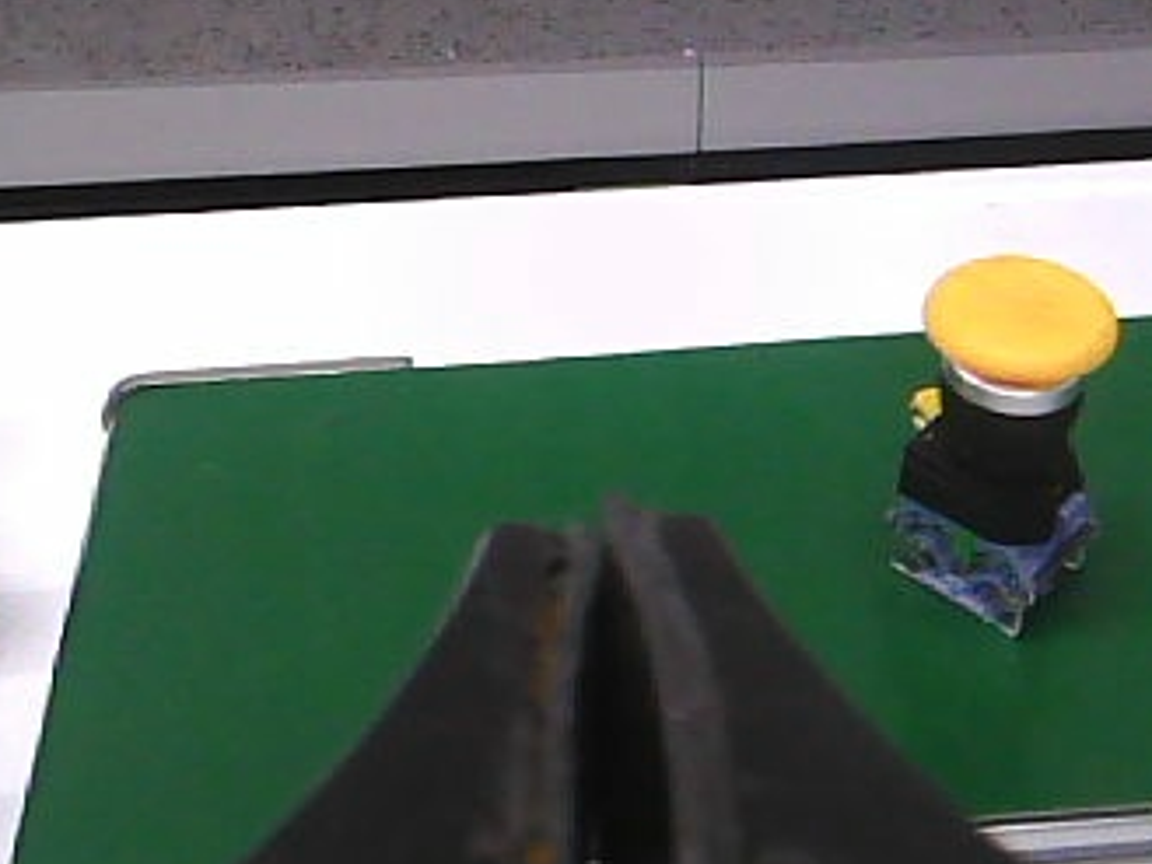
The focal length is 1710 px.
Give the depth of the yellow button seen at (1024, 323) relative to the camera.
about 34.1 centimetres
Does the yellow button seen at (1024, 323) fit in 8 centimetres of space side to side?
yes
